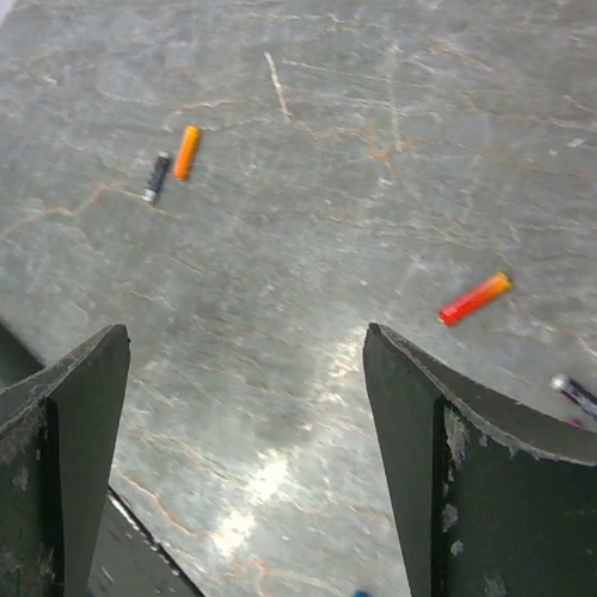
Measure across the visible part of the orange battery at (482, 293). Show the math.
True size ≈ 4.3 cm
Edge pixels: (441, 320), (507, 278)
Apparent size = sqrt((507 - 441)^2 + (320 - 278)^2) = 78 px
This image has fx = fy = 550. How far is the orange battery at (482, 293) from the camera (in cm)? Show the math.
Distance = focal length * true size / apparent size = 550 * 4.3 / 78 = 30.3 cm
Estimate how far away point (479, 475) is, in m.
0.077
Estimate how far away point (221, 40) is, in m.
0.455
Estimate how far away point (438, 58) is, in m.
0.367
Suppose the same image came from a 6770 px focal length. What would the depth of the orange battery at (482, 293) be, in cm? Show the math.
Distance = focal length * true size / apparent size = 6770 * 4.3 / 78 = 373.2 cm
